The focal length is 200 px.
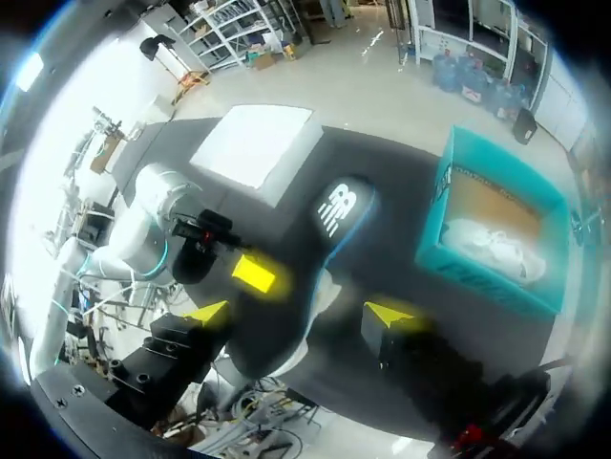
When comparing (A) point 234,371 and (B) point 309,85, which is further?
(B) point 309,85

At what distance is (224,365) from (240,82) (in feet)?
12.12

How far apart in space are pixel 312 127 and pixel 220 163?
29.4 cm

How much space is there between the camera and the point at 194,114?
109.29 inches

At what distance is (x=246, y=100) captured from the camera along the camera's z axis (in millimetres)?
2263

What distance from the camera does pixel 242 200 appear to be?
0.60 meters

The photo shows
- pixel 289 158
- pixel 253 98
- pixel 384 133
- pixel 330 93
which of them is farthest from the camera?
pixel 253 98

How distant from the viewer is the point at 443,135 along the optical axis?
1.21 m

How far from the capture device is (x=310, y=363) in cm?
39.7

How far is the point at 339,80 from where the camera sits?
1.79 meters

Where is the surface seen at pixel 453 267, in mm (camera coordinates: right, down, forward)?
(277, 63, 279)

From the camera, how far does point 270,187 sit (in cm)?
50.0

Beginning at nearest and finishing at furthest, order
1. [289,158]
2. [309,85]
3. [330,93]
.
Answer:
1. [289,158]
2. [330,93]
3. [309,85]

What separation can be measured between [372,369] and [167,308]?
1936mm

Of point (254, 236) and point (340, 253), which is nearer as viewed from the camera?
point (340, 253)

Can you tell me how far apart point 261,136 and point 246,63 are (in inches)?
150.75

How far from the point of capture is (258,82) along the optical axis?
92.36 inches

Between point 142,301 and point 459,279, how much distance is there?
232.9 centimetres

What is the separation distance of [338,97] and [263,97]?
1020 millimetres

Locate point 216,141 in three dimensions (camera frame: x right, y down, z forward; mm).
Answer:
(-287, -314, 606)

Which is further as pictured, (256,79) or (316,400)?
(256,79)

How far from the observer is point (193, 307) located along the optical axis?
4.845ft

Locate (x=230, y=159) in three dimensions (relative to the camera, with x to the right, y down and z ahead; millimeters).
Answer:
(-201, -213, 541)
